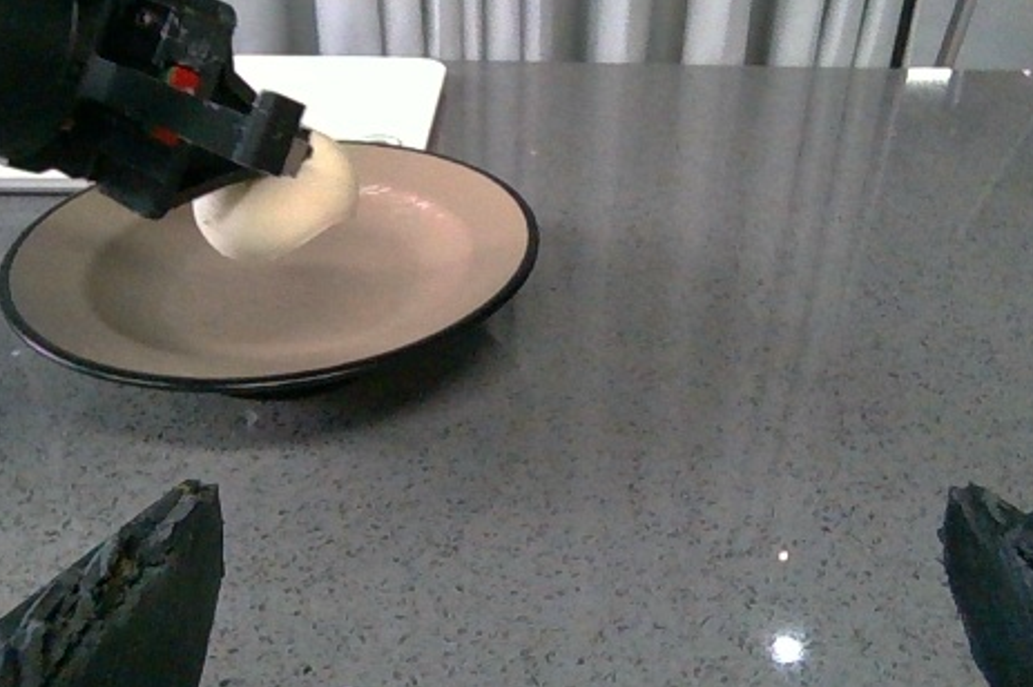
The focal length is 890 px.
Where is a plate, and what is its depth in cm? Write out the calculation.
Pixel: (117, 293)
Opposite edges: (12, 325), (536, 228)
Span in pixels = sqrt((536 - 12)**2 + (325 - 228)**2) = 533 px
Real span ~ 20.9 cm
Depth = focal length * real span / span in pixels = 890 * 20.9 / 533 = 34.9 cm
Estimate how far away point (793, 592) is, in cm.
27.6
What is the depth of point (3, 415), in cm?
35.1
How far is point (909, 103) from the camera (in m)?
0.690
